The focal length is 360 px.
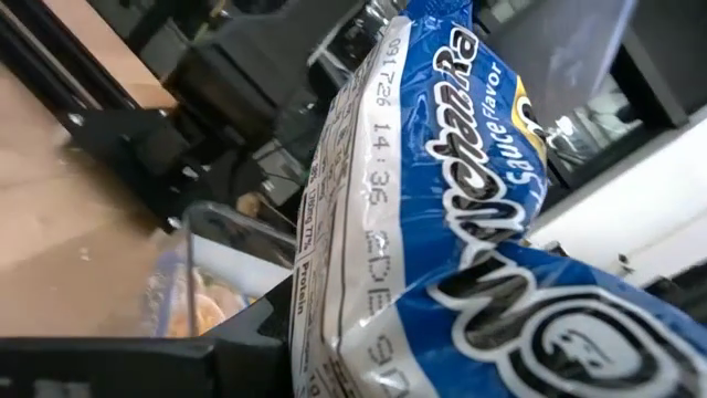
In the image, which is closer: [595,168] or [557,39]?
[557,39]

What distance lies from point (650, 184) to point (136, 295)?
11.376ft

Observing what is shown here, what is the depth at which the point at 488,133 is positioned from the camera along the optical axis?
0.261 feet

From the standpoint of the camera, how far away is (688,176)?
8.524ft

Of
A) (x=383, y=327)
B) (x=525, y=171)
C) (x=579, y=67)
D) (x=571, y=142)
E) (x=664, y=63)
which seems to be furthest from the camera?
(x=571, y=142)

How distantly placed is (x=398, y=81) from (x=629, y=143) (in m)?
3.858

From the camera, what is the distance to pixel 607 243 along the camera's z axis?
2.619 meters

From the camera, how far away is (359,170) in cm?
7.2

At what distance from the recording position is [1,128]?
0.249 m

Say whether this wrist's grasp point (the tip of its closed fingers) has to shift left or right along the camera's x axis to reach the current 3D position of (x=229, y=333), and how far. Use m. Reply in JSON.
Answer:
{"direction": "left", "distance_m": 0.031}

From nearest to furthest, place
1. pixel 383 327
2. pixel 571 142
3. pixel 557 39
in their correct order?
pixel 383 327, pixel 557 39, pixel 571 142

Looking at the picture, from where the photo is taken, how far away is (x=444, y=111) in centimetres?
7.6

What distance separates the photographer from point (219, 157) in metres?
0.333

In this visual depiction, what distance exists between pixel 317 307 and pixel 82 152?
319 mm

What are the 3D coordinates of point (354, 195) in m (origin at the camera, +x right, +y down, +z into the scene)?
(-0.001, -0.001, 0.070)

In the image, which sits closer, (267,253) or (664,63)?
(267,253)

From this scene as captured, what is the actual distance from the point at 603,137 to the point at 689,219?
106.4cm

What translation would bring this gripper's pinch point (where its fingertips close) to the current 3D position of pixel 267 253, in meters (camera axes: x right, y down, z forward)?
(-0.069, 0.015, 0.130)

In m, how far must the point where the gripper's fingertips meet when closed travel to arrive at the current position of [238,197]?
0.300

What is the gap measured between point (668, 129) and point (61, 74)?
3.846 meters

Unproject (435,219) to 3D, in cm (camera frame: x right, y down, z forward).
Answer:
(1.4, 0.3, 6.4)

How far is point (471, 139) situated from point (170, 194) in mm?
299

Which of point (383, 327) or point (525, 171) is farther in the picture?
point (525, 171)

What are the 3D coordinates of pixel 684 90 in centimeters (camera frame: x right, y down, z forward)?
(255.1, -87.6, 275.5)

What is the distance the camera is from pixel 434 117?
7.5cm

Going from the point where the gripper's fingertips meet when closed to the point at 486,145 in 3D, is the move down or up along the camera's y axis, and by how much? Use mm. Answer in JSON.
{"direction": "up", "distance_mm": 31}

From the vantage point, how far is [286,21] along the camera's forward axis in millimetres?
301
